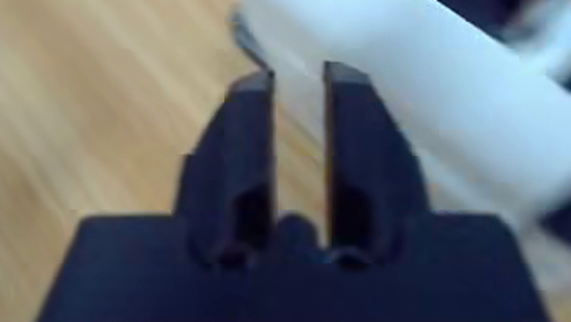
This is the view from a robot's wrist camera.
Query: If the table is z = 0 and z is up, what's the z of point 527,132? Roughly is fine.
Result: ~204 millimetres.
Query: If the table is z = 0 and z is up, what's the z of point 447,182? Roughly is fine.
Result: ~151 millimetres.
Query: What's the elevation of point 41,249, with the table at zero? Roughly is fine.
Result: ~0 millimetres.
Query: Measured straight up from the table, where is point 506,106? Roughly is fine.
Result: ~206 millimetres.
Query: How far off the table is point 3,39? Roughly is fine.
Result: ~0 millimetres.
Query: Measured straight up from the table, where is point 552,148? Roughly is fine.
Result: ~204 millimetres.
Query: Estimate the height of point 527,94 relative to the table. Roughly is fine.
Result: ~212 millimetres.
